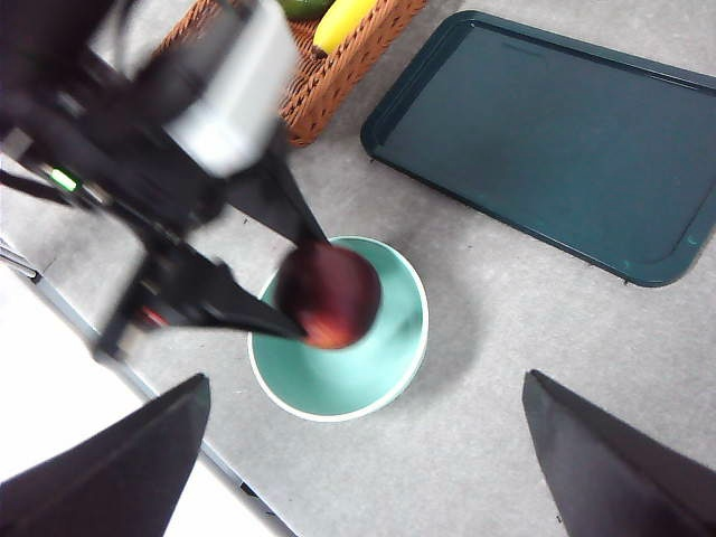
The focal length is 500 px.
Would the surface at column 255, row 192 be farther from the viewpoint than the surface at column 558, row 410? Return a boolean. true
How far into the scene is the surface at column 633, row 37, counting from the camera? around 396 millimetres
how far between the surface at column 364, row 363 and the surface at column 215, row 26 around 246 millimetres
